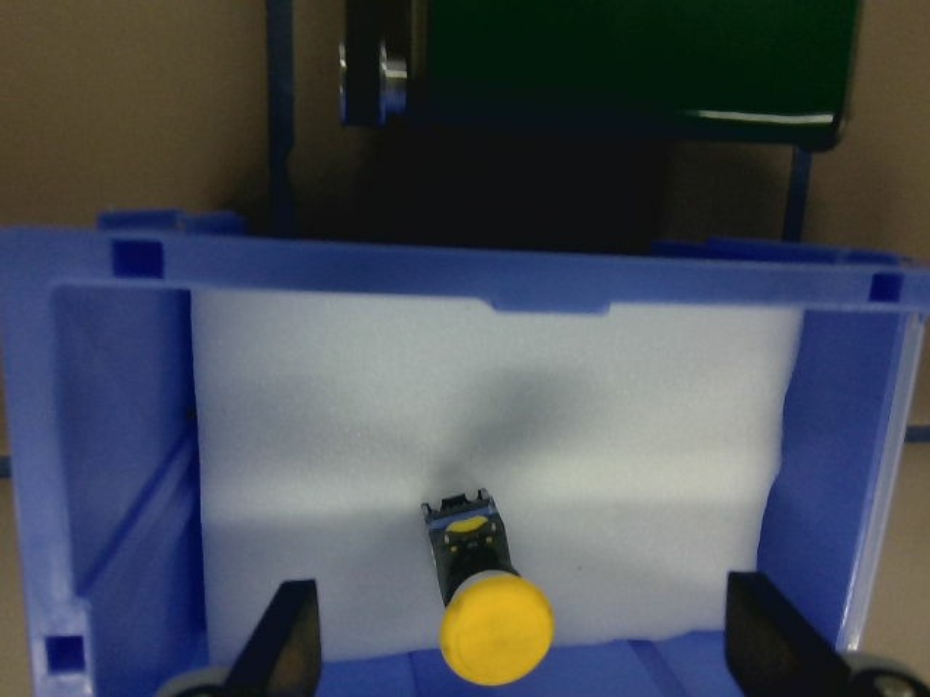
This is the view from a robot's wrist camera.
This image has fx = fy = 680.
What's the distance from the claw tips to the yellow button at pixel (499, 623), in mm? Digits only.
82

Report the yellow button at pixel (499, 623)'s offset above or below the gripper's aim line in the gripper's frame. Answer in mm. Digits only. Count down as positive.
45

